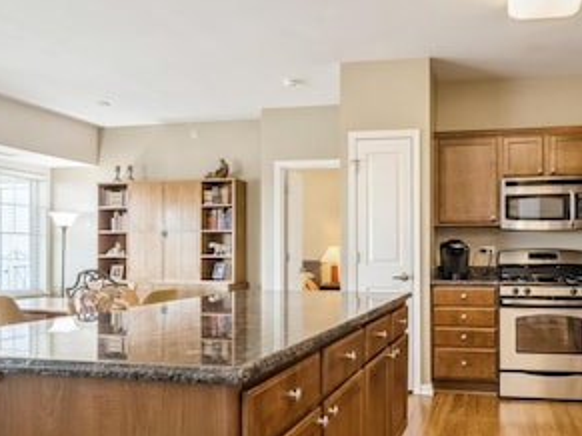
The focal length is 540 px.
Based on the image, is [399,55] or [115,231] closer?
[399,55]

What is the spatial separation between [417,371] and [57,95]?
4545mm

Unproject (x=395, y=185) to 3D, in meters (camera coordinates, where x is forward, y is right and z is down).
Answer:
(4.36, 0.87, -0.26)

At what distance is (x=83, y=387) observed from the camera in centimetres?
127

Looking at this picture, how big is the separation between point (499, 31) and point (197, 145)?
4.28 metres

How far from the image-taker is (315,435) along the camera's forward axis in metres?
1.53

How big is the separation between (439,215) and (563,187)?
3.46 feet

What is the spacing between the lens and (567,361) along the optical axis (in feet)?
12.4

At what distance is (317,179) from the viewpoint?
9636 mm

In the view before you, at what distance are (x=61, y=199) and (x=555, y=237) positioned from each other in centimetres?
626

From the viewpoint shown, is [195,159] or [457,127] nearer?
[457,127]

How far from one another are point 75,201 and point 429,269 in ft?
17.3

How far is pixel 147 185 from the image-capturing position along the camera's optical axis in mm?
6942

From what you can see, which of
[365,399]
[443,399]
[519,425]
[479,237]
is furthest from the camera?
[479,237]

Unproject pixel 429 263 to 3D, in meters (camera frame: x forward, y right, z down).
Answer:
(4.24, 1.13, 0.37)

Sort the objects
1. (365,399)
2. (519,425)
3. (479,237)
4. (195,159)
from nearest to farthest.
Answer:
(365,399)
(519,425)
(479,237)
(195,159)

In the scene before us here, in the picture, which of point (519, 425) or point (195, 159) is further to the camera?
point (195, 159)

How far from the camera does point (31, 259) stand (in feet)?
25.3

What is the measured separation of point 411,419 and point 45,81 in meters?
4.53

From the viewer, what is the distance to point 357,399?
1.94 meters

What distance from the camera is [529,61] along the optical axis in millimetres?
4245

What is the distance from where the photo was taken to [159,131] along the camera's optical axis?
24.1ft

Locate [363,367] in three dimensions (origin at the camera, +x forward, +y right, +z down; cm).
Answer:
(203, 29, 58)
